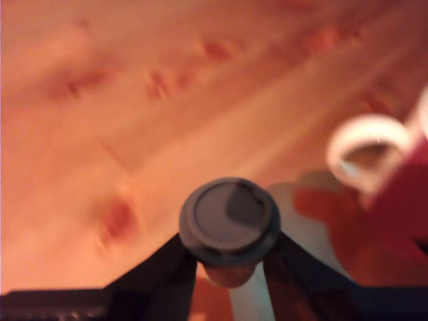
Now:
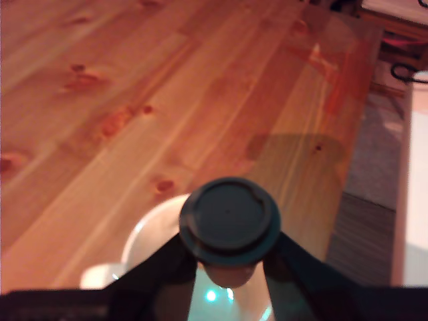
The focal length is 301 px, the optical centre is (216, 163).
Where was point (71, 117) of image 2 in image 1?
[280, 24]
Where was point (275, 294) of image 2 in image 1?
on the gripper
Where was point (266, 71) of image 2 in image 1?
out of view
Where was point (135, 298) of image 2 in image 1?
on the gripper
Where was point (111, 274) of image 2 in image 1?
[393, 127]
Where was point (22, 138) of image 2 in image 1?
[236, 31]
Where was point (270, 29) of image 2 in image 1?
out of view
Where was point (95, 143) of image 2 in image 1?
[304, 51]
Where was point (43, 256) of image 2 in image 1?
[255, 129]
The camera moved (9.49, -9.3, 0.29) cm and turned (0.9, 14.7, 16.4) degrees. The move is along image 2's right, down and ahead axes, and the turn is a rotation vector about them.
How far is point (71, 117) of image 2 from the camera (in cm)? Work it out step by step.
Match in image 1: (280, 24)
Lens distortion: small
Corrected for the turn = (280, 24) rotated by (-0.9, -14.7, -16.4) degrees = (162, 29)
Shift in x = 162 − 71 = 91 px
Pixels from centre = 162 − 216 = -54 px
Depth = (focal length × move right − pixels from centre × move ahead) ÷ shift = (301 × 9.49 − (-54) × 0.29) ÷ 91 = (2856.49 − (-15.66)) ÷ 91 = 2872.15 ÷ 91 = 31.6 cm
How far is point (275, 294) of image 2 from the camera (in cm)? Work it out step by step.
Match in image 1: it moves with the camera, so can't triangulate
Estimated depth ≈ 10.1 cm
